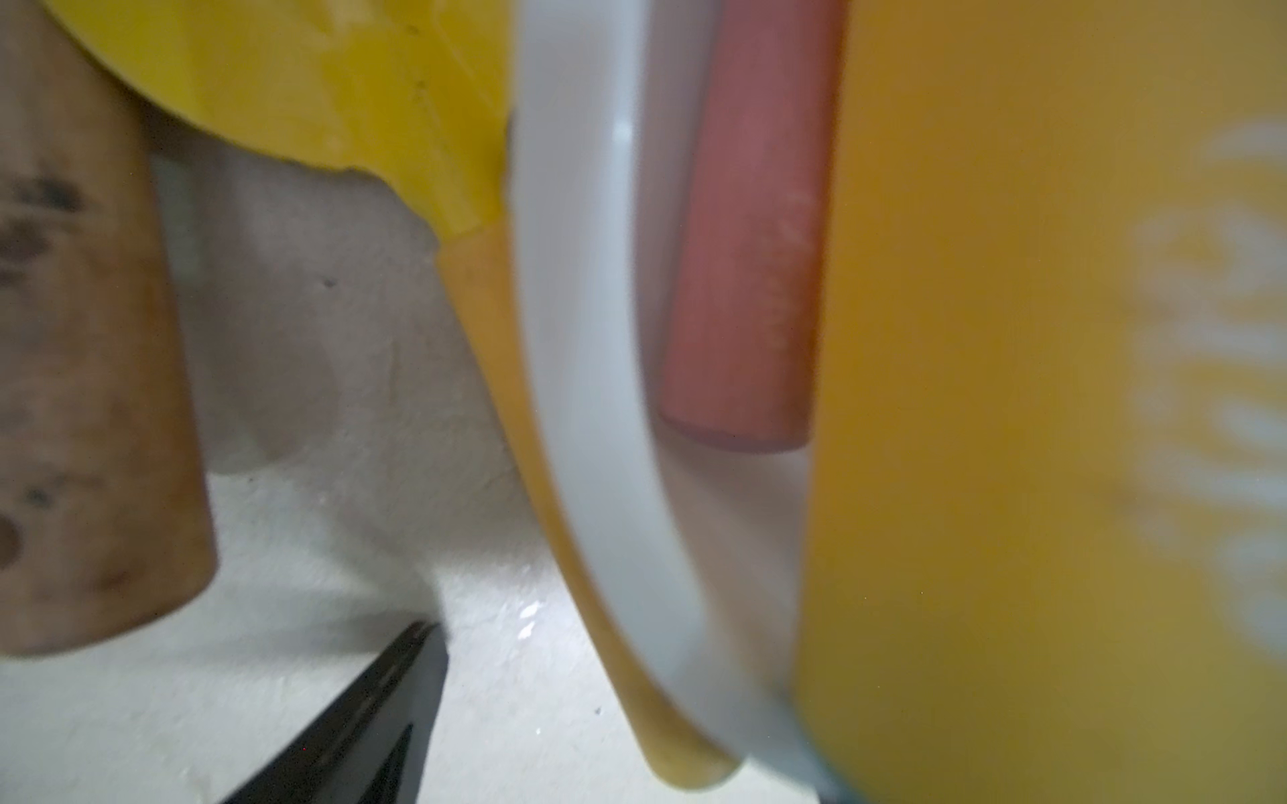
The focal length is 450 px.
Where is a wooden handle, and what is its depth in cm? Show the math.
Location: (104, 514)
Edge pixels: (108, 76), (108, 636)
Span in pixels = 636 - 76 = 560 px
Actual span: about 6.4 cm
Distance = focal length * actual span / span in pixels = 450 * 6.4 / 560 = 5.1 cm
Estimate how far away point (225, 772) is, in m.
0.09
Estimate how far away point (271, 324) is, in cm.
7.5
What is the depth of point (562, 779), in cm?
11.4
